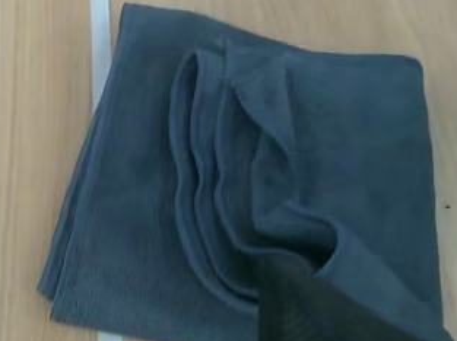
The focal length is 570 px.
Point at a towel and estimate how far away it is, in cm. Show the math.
Position in the image: (240, 146)
Opposite edges: (78, 158), (436, 232)
Span in the image = √((436 − 78)² + (232 − 158)²) = 366 px
Actual span ≈ 21.1 cm
Distance from the camera = focal length × actual span ÷ span in the image = 570 × 21.1 ÷ 366 = 32.9 cm
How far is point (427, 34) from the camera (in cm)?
39.3
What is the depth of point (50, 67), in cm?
33.4
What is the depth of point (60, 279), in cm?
28.2
